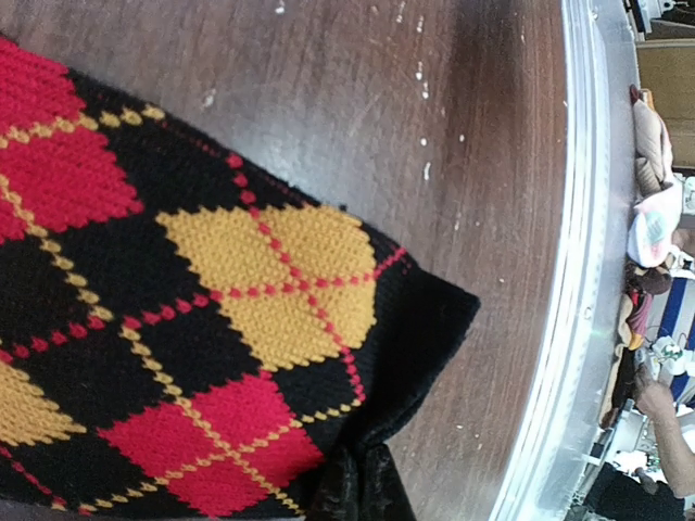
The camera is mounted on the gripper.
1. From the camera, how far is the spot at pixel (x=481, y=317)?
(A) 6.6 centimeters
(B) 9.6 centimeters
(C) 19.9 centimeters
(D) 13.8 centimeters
D
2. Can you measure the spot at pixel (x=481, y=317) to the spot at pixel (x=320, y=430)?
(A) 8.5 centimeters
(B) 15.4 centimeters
A
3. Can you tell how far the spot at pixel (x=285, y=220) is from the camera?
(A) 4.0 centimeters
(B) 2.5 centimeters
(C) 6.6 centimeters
C
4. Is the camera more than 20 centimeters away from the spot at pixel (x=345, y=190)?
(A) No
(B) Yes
A
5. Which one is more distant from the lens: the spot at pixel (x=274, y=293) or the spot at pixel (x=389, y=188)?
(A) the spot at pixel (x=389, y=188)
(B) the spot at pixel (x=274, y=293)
A
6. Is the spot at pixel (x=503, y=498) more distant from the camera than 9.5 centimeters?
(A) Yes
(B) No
A
